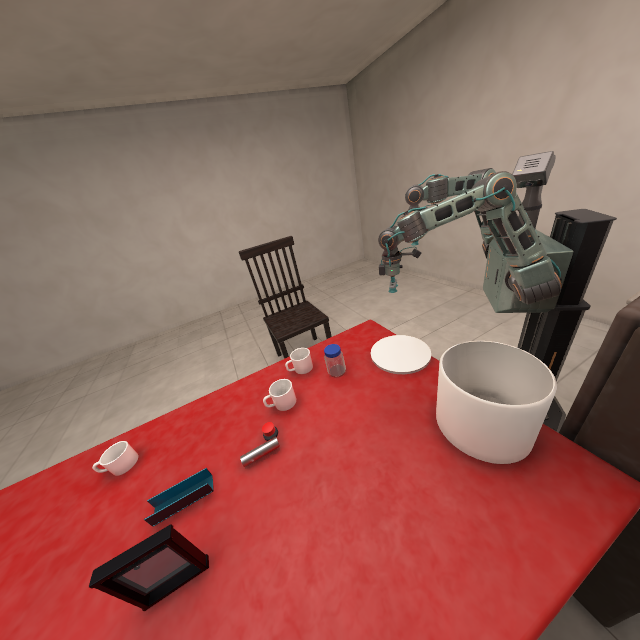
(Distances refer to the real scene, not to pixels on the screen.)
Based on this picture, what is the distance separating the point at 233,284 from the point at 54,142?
2.41 meters

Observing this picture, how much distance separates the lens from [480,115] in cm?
227.9

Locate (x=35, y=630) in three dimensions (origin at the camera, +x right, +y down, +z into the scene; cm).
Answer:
(-67.7, 73.8, 56.6)

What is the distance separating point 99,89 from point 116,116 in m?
0.47

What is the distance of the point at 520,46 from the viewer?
1.88 m

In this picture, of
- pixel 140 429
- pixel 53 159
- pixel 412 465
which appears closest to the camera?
pixel 412 465

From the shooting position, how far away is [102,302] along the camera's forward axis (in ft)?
10.84

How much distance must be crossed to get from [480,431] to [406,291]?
112.95 inches

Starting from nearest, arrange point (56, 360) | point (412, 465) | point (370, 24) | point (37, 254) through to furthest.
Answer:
point (412, 465), point (370, 24), point (37, 254), point (56, 360)

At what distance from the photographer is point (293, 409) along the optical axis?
3.205ft

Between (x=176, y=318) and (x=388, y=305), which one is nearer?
(x=388, y=305)

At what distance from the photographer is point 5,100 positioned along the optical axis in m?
2.14

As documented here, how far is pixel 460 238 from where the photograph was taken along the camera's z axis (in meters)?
2.93

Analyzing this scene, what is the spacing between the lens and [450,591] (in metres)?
0.49

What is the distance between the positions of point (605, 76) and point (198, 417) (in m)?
3.24

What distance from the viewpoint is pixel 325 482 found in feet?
2.35

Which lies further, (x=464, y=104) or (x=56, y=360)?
(x=56, y=360)

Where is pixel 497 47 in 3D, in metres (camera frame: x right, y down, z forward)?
(1.489, -2.287, 1.999)

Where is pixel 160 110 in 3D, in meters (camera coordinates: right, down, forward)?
(-1.912, -2.512, 2.856)

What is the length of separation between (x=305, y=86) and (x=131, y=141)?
240.6 centimetres

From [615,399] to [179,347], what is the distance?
3722 millimetres

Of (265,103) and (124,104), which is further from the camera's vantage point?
(265,103)

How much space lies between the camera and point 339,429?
0.86 m
